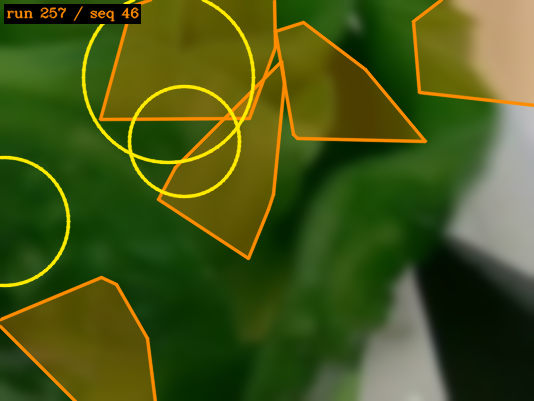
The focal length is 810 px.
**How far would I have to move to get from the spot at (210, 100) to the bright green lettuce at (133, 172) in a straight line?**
1.5 cm

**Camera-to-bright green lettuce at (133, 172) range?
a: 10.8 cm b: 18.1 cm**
a

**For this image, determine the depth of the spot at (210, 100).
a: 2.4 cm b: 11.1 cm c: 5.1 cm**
b

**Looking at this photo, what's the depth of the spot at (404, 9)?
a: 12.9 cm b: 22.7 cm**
a

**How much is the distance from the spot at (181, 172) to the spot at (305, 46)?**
2.8 cm

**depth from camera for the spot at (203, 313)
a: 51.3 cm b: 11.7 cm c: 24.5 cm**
b

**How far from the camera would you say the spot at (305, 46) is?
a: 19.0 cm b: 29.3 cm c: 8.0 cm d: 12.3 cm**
d

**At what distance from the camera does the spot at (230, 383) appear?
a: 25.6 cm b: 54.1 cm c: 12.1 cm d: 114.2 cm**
c

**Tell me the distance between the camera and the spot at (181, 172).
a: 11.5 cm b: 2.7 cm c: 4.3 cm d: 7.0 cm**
a

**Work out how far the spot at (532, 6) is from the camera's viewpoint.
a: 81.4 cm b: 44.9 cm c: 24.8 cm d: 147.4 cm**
c

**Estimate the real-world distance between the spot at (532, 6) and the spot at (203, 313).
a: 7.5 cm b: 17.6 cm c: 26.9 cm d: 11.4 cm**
b

